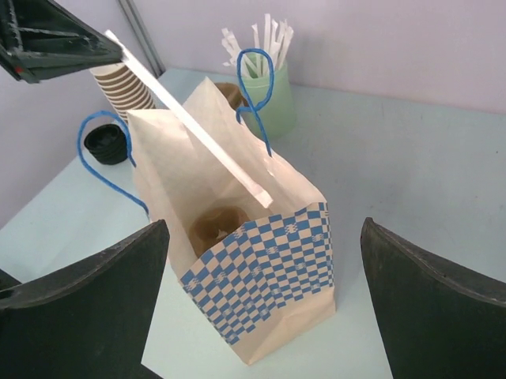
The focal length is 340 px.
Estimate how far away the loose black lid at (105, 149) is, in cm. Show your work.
Actual size ≈ 9.7 cm
Edge pixels: (102, 124), (108, 164)
Apparent size = √((108 − 102)² + (164 − 124)²) = 40 px
Depth = focal length × actual size / apparent size = 340 × 9.7 / 40 = 82.4 cm
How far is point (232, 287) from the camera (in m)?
0.334
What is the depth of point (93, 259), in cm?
9.9
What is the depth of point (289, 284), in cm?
39.2
